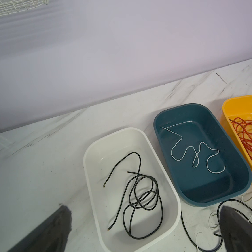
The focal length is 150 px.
| TCP lateral offset to the white bin seen at 99,147 | 120 millimetres to the left |
| the white bin seen at 99,147 along-axis offset from the jaw tips | 272 millimetres |
